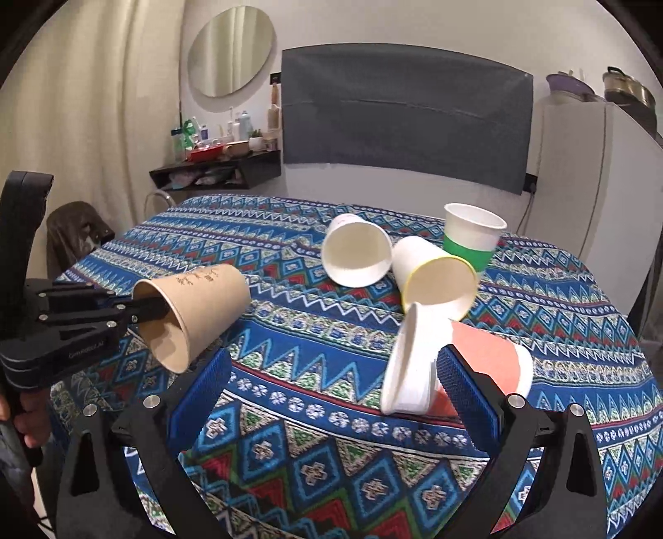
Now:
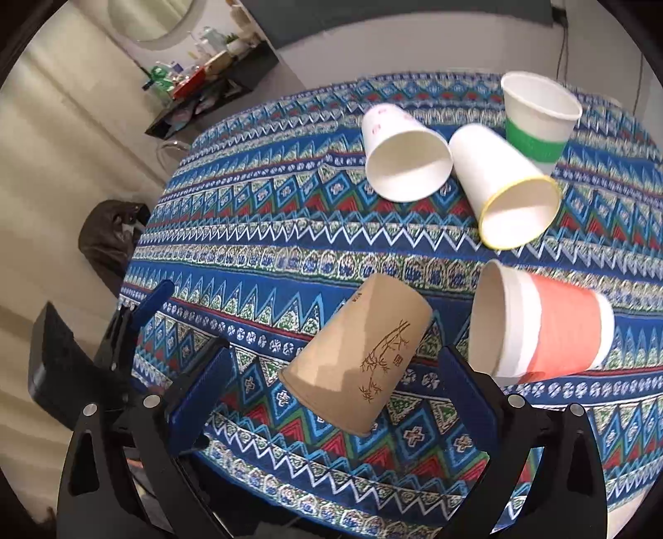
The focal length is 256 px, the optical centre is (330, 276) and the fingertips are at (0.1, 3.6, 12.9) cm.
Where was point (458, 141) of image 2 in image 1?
[400, 244]
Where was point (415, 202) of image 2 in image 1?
[353, 289]
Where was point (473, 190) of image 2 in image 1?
[402, 278]
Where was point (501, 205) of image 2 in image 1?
[423, 287]
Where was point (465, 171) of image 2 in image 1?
[400, 263]
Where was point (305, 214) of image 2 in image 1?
[259, 273]
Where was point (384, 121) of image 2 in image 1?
[347, 219]
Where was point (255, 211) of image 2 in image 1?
[217, 262]
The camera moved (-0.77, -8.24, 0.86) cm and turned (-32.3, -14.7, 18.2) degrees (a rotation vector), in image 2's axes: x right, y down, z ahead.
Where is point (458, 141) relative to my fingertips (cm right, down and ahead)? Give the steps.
In image 1: (400, 244)
Lens distortion: too large to triangulate
Estimated depth ≈ 16.8 cm
Right of the camera ≈ 10.5 cm
Down from the camera ≈ -11.0 cm
Offset = (right, down, depth) − fingertips = (10.5, -11.0, 16.8) − (0.1, 3.6, 12.9) = (10.4, -14.6, 3.9) cm
Between the fingers? no
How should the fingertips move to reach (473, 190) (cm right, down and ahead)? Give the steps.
In image 1: (402, 278)
Lens distortion: too large to triangulate
Estimated depth ≈ 15.3 cm
Right of the camera ≈ 10.1 cm
Down from the camera ≈ -6.0 cm
Offset = (right, down, depth) − fingertips = (10.1, -6.0, 15.3) − (0.1, 3.6, 12.9) = (10.0, -9.6, 2.4) cm
Between the fingers? no
